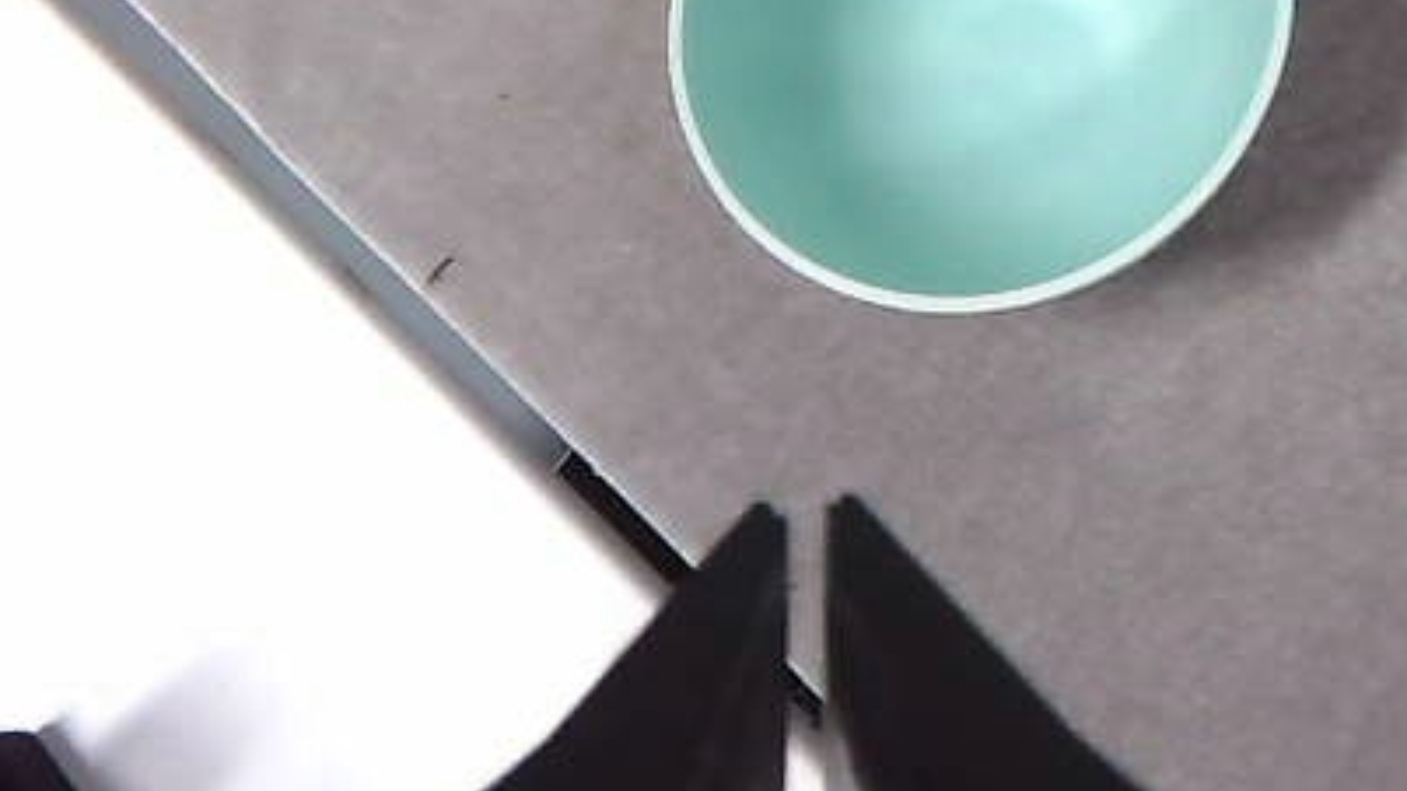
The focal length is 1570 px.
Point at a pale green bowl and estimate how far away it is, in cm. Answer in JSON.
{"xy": [985, 1], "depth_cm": 35.2}
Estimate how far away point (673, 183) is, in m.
0.372
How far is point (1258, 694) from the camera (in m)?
0.303
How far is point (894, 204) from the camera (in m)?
0.336
